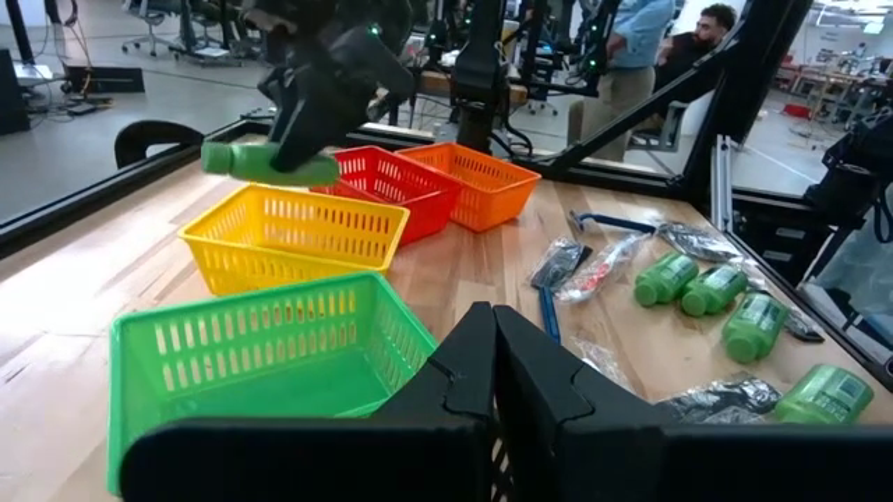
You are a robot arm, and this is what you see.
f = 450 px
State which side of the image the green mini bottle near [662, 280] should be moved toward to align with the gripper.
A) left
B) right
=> A
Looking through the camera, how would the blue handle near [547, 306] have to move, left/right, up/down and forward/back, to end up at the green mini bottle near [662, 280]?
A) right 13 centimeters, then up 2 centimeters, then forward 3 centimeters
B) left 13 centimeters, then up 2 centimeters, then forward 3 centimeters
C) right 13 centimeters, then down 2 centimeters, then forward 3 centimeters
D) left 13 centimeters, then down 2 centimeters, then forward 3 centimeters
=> A
